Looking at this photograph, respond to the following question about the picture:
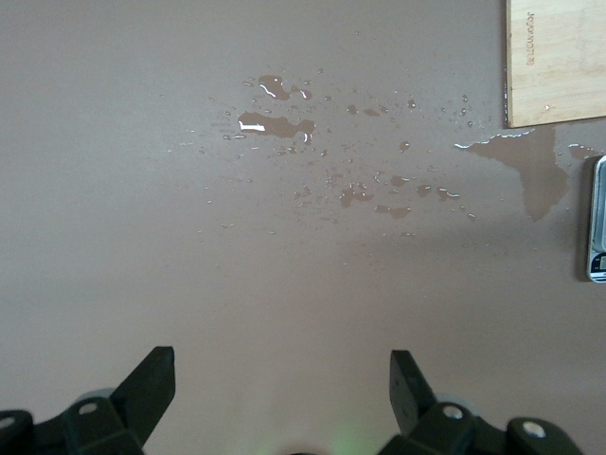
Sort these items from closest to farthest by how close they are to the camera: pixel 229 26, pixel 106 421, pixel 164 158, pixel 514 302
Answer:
pixel 106 421, pixel 229 26, pixel 164 158, pixel 514 302

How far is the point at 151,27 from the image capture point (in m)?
0.539

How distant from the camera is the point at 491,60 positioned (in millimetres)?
538

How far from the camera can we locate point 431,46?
53.7cm

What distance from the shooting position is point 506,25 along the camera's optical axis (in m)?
0.526

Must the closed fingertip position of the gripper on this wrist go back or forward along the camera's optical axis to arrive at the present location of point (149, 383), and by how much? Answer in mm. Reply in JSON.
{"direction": "back", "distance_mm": 38}

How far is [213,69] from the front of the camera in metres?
0.550

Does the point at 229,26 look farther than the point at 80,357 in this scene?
No

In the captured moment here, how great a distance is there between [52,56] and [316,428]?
759mm

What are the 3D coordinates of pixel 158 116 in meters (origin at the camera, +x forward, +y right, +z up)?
(0.566, -0.228, 0.179)

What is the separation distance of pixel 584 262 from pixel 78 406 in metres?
0.720

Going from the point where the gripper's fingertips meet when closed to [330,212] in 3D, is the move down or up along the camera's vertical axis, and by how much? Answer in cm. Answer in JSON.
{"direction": "up", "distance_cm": 9.2}

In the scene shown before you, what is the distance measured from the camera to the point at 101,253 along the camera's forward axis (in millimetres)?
614

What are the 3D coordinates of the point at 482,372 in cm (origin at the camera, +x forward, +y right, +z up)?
(64.5, 31.2, -24.9)

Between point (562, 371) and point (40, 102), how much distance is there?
0.977m

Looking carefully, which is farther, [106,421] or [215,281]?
[215,281]

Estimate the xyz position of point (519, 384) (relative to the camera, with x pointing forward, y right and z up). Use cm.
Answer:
(64.8, 38.0, -27.2)

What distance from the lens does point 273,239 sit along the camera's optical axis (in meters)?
0.604

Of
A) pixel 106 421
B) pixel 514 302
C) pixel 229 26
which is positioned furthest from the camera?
pixel 514 302

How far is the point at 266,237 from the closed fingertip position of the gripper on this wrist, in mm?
446

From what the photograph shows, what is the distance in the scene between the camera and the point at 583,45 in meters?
0.519

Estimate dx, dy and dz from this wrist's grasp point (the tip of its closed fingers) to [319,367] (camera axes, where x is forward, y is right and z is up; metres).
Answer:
(0.486, 0.034, -0.178)

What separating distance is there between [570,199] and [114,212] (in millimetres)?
737

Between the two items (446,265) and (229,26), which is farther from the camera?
(446,265)

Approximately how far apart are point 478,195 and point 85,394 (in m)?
0.775

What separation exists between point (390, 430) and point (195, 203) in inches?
21.20

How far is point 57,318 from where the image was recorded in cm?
64.1
